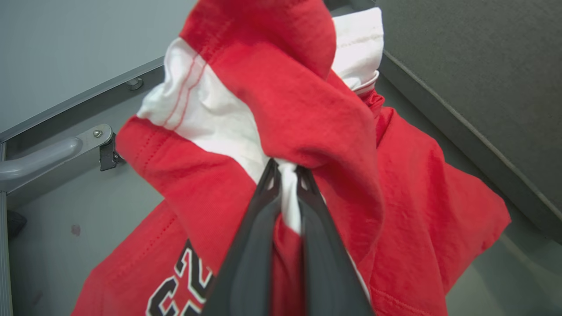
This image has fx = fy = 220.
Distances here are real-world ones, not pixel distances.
how far away is the spot at pixel x=67, y=28 from the spot at pixel x=505, y=68
Roughly is fine. 645mm.
Estimate how far from the lens the spot at pixel x=431, y=223 is. Roughly is fine. 202mm.
Work out how far the spot at pixel x=54, y=30 is from the spot at pixel x=479, y=286. Roughly is fine. 818mm.
Give me the range from the camera to the spot at pixel x=479, y=286. Roughly is fine. 335mm.
What's the depth of the spot at pixel x=434, y=199 in this frame? Roughly is fine. 208mm.
How far away does the spot at pixel x=487, y=35 sit from the point where this was shot? Roughly is fine. 251mm.
